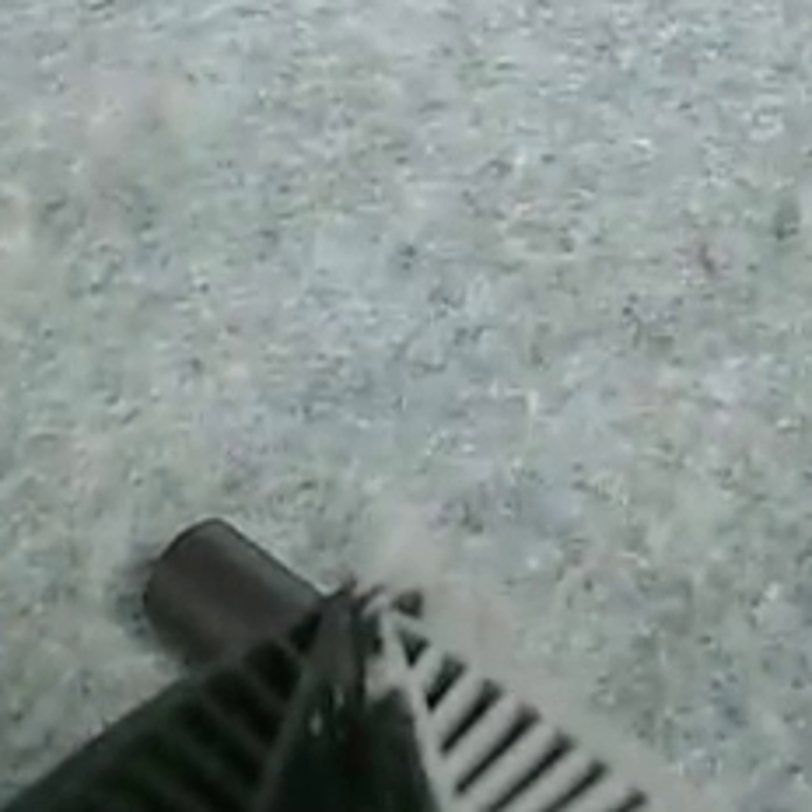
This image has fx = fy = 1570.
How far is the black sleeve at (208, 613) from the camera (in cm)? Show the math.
Real size: about 1.9 cm
Endpoints: (171, 651), (268, 554)
Size in the image = sqrt((268 - 171)^2 + (651 - 554)^2) = 137 px
Distance from the camera = focal length * real size / size in the image = 1570 * 1.9 / 137 = 21.8 cm
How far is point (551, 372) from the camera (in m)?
0.258
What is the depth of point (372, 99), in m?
0.309
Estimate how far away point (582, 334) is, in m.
0.263
